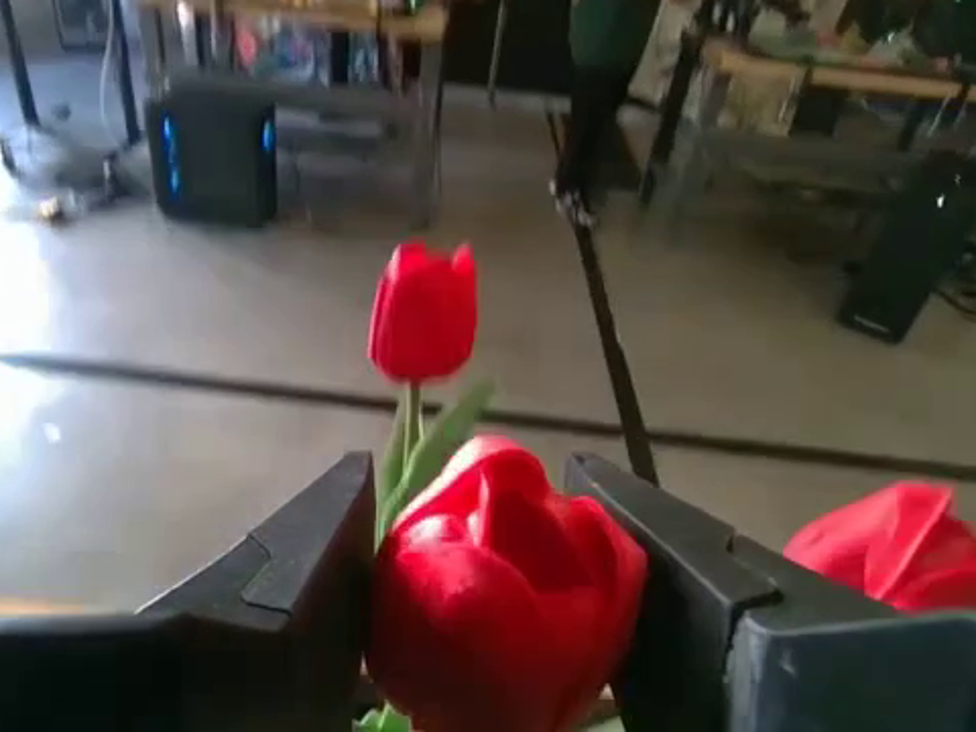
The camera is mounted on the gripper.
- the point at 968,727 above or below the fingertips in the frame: below
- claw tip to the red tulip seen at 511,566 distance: 3 cm
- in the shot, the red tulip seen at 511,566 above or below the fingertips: below
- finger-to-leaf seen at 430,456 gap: 12 cm
